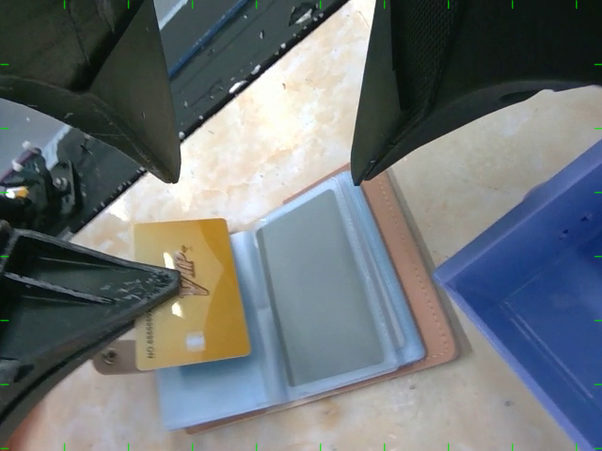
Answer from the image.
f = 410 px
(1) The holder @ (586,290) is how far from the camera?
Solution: about 0.155 m
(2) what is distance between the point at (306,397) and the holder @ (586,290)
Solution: about 0.127 m
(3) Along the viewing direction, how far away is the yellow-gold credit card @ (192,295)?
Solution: about 0.210 m
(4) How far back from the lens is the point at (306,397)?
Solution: about 0.201 m
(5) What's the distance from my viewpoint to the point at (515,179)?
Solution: about 0.178 m
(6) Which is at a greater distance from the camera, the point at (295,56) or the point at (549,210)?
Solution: the point at (295,56)
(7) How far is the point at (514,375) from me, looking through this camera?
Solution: about 0.161 m
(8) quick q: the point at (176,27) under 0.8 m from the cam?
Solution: yes
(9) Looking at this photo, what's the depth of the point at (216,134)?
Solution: about 0.284 m
